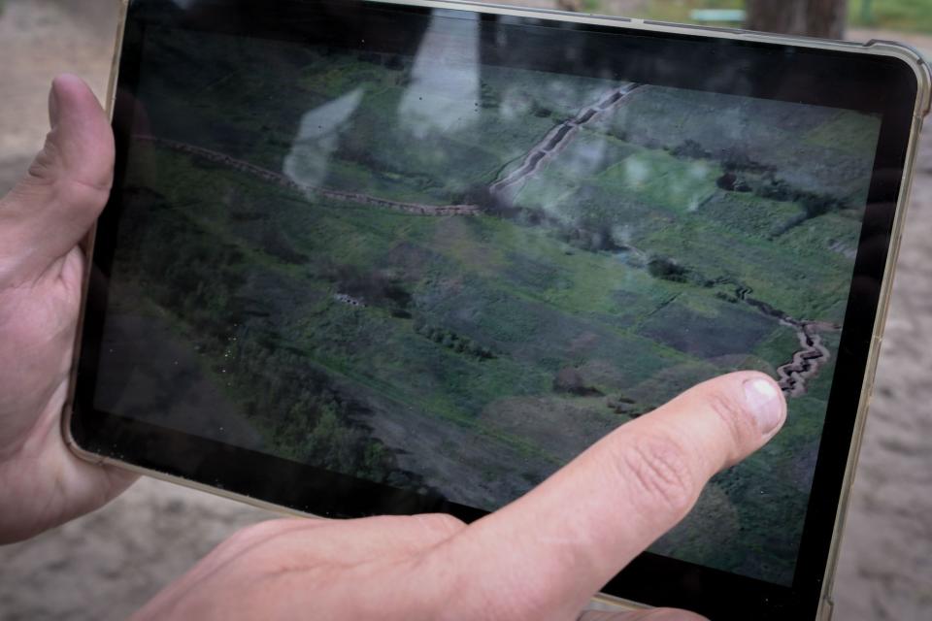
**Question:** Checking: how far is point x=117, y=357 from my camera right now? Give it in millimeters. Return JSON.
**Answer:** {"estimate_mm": 320}

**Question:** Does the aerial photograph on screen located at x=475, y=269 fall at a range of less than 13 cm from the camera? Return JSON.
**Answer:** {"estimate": false}

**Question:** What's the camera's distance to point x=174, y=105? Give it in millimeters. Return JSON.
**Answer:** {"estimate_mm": 312}

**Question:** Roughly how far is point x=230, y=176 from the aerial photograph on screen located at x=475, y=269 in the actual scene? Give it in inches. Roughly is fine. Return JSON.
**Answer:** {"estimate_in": 3}

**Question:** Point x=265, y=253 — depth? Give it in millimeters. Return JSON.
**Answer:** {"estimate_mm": 303}

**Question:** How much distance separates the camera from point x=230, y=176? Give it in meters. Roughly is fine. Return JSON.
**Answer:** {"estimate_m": 0.31}

